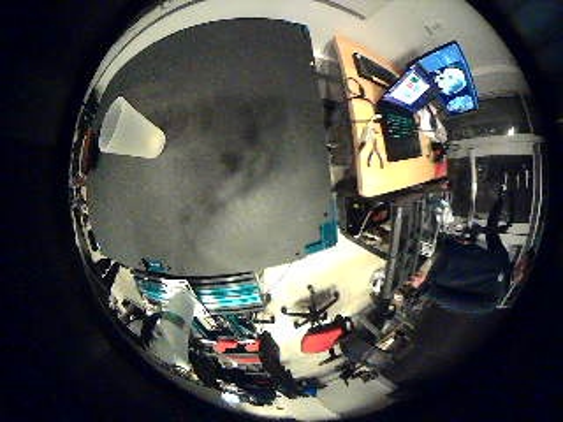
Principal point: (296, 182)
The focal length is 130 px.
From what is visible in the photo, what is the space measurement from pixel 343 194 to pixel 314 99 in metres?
0.88

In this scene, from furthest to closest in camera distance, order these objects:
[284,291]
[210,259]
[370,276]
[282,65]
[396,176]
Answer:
[370,276] > [284,291] > [396,176] > [282,65] > [210,259]

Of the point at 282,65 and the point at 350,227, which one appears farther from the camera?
the point at 350,227

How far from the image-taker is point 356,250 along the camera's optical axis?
164.2 centimetres

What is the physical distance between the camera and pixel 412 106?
521 millimetres

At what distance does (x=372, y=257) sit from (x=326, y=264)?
0.88m

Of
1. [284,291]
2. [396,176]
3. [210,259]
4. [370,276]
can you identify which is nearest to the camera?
[210,259]

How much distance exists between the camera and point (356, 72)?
45.1 cm

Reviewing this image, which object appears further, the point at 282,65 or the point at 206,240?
the point at 282,65

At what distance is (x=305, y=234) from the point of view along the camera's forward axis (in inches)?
13.27

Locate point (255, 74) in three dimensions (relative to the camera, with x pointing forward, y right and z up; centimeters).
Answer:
(30.6, -13.5, 29.4)

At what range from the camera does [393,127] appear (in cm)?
49.5

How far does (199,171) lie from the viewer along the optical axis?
25.4 centimetres

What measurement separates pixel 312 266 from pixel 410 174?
1411 mm

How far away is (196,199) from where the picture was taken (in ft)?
0.81

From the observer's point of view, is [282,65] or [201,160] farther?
[282,65]

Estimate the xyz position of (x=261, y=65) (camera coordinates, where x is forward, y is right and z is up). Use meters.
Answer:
(0.311, -0.126, 0.334)

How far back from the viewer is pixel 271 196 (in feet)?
1.02

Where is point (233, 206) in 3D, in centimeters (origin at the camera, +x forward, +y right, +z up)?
(27.8, -16.0, -6.4)

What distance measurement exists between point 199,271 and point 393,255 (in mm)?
597

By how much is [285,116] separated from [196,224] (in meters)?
0.35

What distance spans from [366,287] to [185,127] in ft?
9.49

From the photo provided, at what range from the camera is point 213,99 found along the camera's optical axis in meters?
0.27
